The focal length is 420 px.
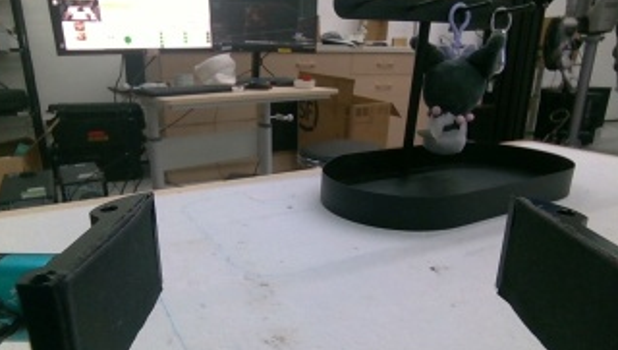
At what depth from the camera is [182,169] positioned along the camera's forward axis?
6.596 feet

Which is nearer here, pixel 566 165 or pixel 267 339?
pixel 267 339

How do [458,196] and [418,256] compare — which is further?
[458,196]

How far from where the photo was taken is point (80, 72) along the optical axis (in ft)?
7.50

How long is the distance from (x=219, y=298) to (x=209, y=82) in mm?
1525

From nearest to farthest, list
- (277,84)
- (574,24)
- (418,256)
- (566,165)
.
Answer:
(418,256)
(566,165)
(277,84)
(574,24)

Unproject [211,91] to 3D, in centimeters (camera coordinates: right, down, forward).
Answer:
(-35.4, -29.9, 151.5)

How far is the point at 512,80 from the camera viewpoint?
122.9 cm

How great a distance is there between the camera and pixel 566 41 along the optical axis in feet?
8.54

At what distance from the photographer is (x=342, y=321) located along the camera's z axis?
243 millimetres

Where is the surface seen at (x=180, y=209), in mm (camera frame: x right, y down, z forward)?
(-136, 37, 436)

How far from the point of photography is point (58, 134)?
1798mm

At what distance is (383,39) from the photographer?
288.6 cm

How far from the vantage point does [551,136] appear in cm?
291.1

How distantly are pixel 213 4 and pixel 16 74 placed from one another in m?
1.43

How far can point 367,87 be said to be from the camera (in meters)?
2.59

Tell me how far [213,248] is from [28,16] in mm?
2431

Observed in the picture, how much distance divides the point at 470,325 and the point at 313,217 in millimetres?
207

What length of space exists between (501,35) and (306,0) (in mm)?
1485

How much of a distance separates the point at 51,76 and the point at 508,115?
2.24 meters

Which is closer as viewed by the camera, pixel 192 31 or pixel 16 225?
pixel 16 225

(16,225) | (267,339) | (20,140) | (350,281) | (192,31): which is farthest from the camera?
(20,140)

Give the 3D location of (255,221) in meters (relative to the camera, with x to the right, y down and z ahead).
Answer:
(-0.052, 0.046, 0.408)
